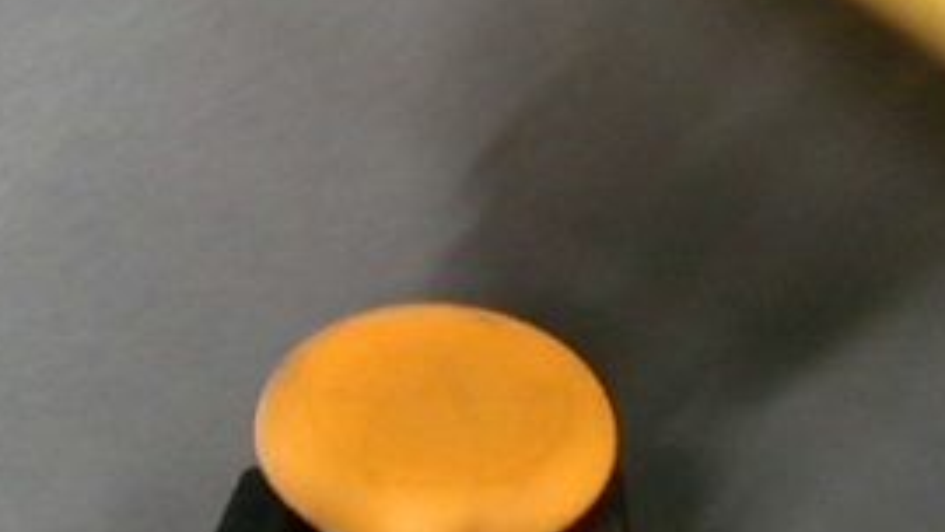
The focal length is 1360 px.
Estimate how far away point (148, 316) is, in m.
0.19
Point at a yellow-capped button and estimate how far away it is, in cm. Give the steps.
Pixel: (435, 435)
Edge pixels: (253, 421), (616, 451)
Apparent size = √((616 - 253)² + (451 - 421)²) = 364 px
Physical size ≈ 3.7 cm
Depth = focal length · physical size / apparent size = 1360 · 3.7 / 364 = 13.8 cm
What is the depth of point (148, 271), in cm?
18.3
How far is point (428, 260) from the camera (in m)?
0.18
